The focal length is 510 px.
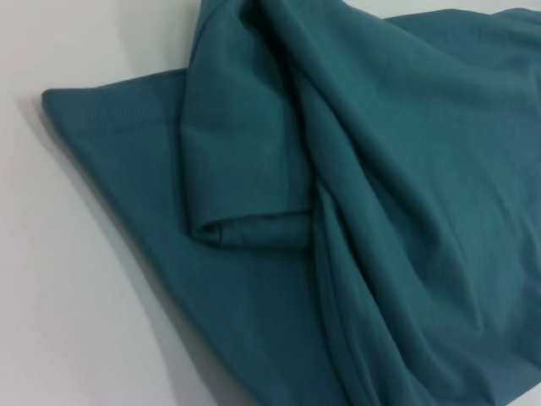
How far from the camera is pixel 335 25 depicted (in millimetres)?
327

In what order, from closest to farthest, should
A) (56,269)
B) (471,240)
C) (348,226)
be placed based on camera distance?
(56,269) < (348,226) < (471,240)

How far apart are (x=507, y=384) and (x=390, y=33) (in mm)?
236

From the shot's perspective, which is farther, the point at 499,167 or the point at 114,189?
the point at 499,167

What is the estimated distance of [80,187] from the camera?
234 millimetres

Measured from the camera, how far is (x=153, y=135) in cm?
25.8

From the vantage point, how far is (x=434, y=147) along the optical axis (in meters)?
0.358

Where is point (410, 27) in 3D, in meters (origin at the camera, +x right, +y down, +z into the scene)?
(0.115, -0.143, 0.413)

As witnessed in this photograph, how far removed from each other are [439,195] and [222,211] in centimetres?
15.9

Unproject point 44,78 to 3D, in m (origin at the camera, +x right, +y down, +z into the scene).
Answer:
(-0.099, -0.058, 0.234)

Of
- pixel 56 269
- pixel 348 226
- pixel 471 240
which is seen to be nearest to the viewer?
pixel 56 269

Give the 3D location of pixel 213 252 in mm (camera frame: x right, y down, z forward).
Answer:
(-26, 23, 257)

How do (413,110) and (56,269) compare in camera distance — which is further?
(413,110)

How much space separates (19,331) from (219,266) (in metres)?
0.094

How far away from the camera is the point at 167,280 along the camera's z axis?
0.238m

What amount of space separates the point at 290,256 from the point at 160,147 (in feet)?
0.294

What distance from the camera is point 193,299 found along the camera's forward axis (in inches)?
9.53

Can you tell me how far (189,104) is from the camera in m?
0.267

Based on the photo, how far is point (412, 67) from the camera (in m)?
0.353

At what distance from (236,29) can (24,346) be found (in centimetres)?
19.0

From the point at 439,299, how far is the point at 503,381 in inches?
2.63

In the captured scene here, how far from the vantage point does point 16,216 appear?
21.3cm

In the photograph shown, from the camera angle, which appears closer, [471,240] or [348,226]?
[348,226]
